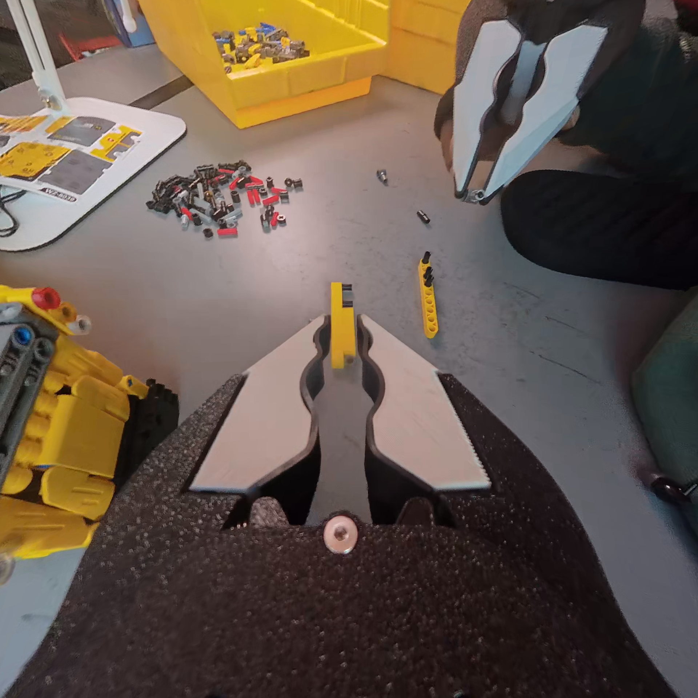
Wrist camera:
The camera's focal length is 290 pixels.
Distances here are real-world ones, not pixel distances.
Operator: What is the Euclidean distance between the spot at [29, 510] and the spot at [491, 51]? Write numbers in words.
Robot: three hundred millimetres
Operator: Nearer to camera: the spot at [244, 457], or the spot at [491, 51]?
Robot: the spot at [244, 457]
Operator: Is the spot at [422, 462] nearer to the camera than the spot at [29, 510], or the other way round?
Robot: the spot at [422, 462]
Operator: What's the z-distance of the spot at [536, 55] from the camera? Write numbers in words.
Robot: one hundred eighty-five millimetres
Operator: Identify the one closer to the camera: the spot at [322, 116] or the spot at [249, 45].
Robot: the spot at [322, 116]
